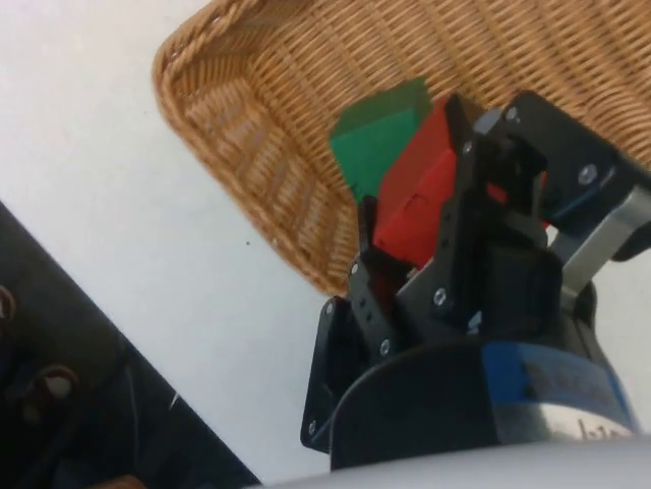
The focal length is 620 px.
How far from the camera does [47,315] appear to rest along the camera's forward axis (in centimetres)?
154.8

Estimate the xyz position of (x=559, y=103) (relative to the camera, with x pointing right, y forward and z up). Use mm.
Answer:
(128, 345, 84)

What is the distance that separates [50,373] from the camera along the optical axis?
1629 millimetres

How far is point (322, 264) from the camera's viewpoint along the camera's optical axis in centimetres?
38.7

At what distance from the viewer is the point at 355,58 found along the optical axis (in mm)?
358

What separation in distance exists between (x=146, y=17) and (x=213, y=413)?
347 mm

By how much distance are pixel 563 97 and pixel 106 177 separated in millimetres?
316

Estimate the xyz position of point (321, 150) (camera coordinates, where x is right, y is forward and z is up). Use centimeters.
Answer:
(-0.4, 39.0, 6.6)

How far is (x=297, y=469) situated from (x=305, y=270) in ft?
0.92

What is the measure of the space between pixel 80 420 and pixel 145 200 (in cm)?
74.5

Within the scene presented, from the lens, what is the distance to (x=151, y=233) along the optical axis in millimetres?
477

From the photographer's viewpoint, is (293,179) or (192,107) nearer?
(192,107)

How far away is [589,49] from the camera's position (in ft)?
1.07

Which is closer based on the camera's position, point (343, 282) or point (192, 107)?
point (192, 107)

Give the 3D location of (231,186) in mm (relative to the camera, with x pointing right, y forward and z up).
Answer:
(-56, 362, 40)

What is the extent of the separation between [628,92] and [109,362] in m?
1.48

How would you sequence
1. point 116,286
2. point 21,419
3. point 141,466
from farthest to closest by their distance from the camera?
point 21,419
point 141,466
point 116,286

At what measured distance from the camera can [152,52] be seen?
1.300 feet

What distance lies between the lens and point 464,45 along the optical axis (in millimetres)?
340

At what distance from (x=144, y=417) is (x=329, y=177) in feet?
3.93

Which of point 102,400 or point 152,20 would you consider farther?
point 102,400

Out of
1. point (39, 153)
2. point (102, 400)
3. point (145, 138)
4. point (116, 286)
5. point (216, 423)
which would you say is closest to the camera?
point (145, 138)

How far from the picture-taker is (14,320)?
5.203 ft
